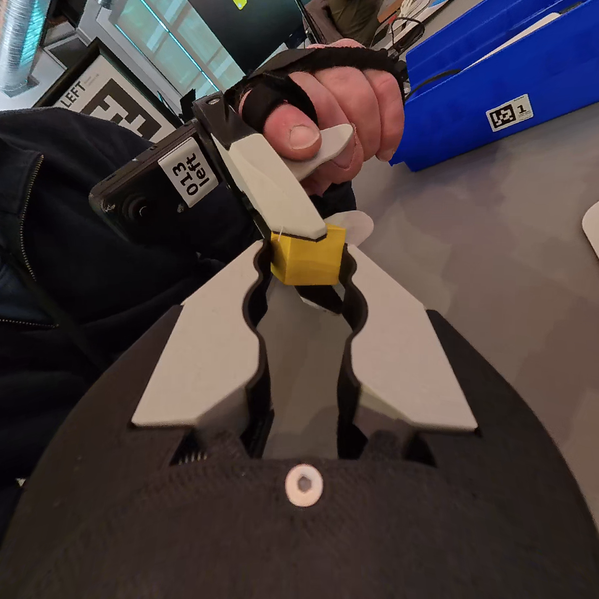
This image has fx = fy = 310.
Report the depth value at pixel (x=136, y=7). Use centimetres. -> 433.5
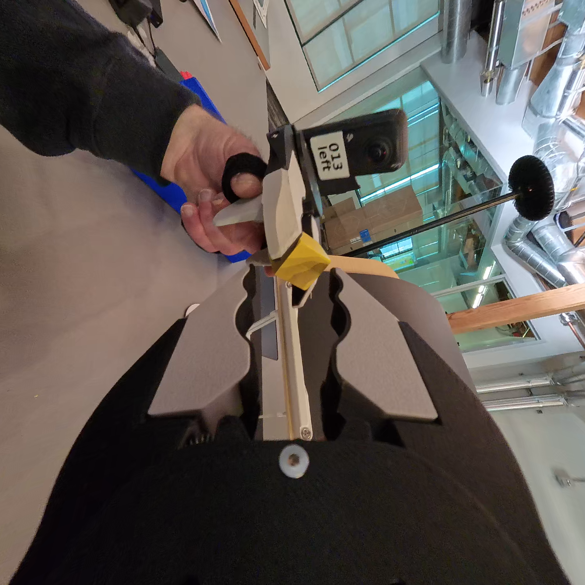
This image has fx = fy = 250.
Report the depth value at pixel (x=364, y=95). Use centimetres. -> 433.9
